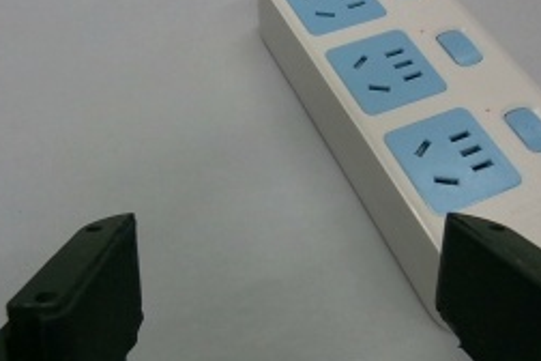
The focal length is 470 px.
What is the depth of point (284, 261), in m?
0.165
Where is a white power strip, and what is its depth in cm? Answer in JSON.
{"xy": [451, 138], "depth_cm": 15.5}
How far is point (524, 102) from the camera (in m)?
0.163
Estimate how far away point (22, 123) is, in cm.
19.3
